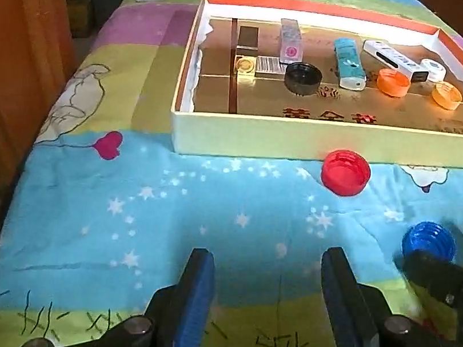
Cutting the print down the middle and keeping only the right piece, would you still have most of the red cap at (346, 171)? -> yes
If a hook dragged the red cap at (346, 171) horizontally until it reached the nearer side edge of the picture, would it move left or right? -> right
